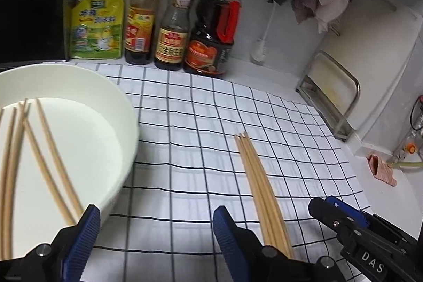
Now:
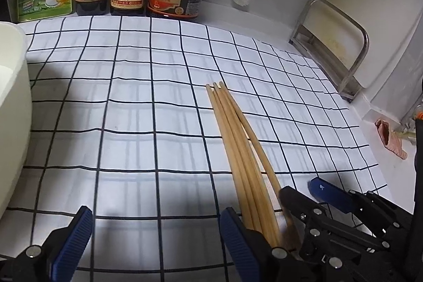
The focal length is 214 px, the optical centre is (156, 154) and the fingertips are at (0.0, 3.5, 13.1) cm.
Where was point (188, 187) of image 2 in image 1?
[227, 204]
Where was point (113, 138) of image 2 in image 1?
[177, 171]
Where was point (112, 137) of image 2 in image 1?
[177, 170]
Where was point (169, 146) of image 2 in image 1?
[214, 178]
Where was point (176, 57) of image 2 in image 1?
[211, 111]
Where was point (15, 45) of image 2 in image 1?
[99, 90]
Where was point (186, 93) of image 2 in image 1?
[221, 140]
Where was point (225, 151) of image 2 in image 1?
[248, 182]
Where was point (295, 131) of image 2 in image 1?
[295, 168]
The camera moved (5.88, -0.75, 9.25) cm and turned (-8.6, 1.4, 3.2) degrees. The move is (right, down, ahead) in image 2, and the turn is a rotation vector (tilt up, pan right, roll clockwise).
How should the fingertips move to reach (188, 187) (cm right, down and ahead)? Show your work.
Same point in image 1: (227, 204)
Lens distortion: too large to triangulate
Depth by eye ≈ 16.9 cm
Right of the camera = (x - centre x) × depth / focal length = (188 - 156) × 16.9 / 214 = 2.5 cm
Down from the camera = (y - centre y) × depth / focal length = (187 - 154) × 16.9 / 214 = 2.6 cm
From the fingertips = (right, down, depth) - fingertips = (2.5, 2.6, 16.9) - (0.0, 3.5, 13.1) = (2.5, -0.9, 3.8) cm
If I closed now, would that point be between the fingertips? no
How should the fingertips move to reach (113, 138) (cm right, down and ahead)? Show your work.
Same point in image 1: (177, 171)
Lens distortion: small
Without the rotation = (177, 171) rotated by (8.6, -1.4, -3.2) degrees = (172, 138)
Disparity in x = 172 - 113 = 59 px
Pixels from centre = 172 - 156 = 16 px
Depth = (focal length × move right - pixels from centre × move ahead) / disparity = (214 × 5.88 - 16 × 9.25) / 59 = (1258.32 - 148) / 59 = 1110.32 / 59 = 18.8 cm
Right of the camera = (x - centre x) × depth / focal length = (113 - 156) × 18.8 / 214 = -3.8 cm
Down from the camera = (y - centre y) × depth / focal length = (138 - 154) × 18.8 / 214 = -1.4 cm
From the fingertips = (right, down, depth) - fingertips = (-3.8, -1.4, 18.8) - (0.0, 3.5, 13.1) = (-3.8, -4.9, 5.7) cm
If I closed now, would that point be between the fingertips? no
